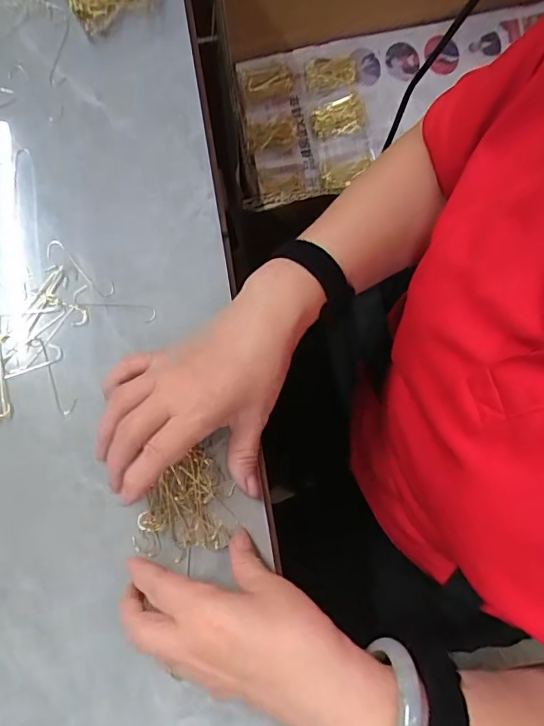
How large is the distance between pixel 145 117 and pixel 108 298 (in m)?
0.153

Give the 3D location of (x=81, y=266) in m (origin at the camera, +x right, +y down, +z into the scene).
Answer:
(-0.145, -0.074, 0.378)

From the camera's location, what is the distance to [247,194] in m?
0.477

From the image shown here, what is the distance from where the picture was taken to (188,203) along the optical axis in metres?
0.389

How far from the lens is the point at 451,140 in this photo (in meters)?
0.342

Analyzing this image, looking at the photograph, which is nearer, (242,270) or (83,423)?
(83,423)

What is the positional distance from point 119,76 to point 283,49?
39.1 cm

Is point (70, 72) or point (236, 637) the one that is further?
point (70, 72)

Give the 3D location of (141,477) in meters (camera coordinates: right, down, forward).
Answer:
(-0.082, 0.072, 0.309)

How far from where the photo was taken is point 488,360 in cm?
25.6

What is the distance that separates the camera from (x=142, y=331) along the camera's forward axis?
36.8 centimetres

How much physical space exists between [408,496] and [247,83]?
23.56 inches

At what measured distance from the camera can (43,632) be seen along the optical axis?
33.2 cm

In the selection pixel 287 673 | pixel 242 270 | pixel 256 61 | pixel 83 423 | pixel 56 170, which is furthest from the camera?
pixel 256 61

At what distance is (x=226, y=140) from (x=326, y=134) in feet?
0.500

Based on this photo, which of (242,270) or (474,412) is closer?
(474,412)

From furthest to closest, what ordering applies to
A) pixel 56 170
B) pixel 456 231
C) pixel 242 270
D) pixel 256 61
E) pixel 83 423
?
pixel 256 61
pixel 242 270
pixel 56 170
pixel 83 423
pixel 456 231

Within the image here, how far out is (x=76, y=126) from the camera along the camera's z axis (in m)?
0.402

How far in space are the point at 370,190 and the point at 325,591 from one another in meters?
0.373

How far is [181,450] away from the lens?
30.5cm

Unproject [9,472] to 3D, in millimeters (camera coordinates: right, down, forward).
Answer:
(-184, 77, 349)

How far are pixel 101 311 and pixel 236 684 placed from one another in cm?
25.9

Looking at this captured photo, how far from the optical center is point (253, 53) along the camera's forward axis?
0.687 meters
